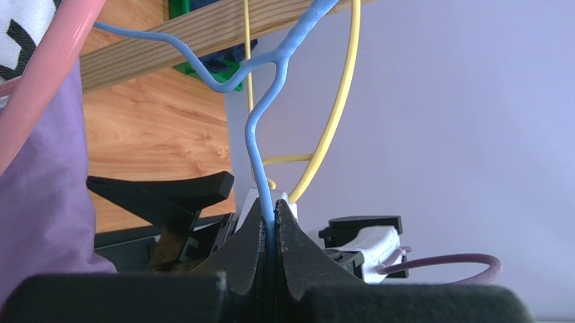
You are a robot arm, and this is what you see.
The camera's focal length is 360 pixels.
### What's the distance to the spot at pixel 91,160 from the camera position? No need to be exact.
61 centimetres.

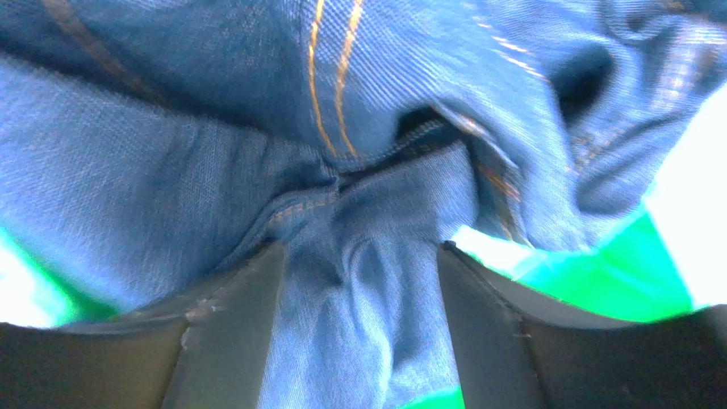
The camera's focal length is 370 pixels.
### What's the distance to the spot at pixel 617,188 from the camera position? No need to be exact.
15 centimetres.

